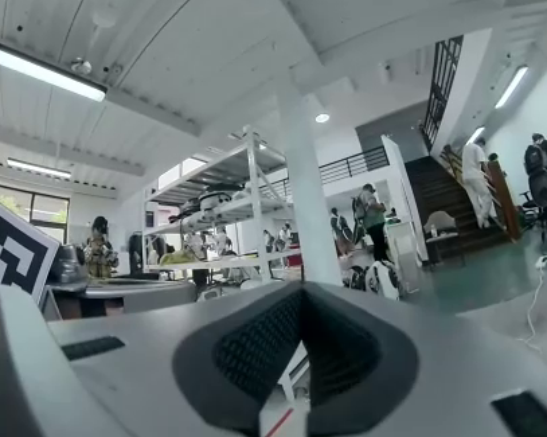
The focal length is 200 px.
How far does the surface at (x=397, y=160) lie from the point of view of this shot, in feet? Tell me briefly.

Close to 8.7 feet.

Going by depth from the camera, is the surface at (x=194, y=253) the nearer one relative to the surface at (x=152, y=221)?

yes

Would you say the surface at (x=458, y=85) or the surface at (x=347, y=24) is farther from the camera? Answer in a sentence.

The surface at (x=458, y=85) is farther.

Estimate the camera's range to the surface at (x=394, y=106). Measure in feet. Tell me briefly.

About 16.9 feet.

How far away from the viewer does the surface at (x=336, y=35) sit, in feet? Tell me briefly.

Somewhere near 4.1 feet.

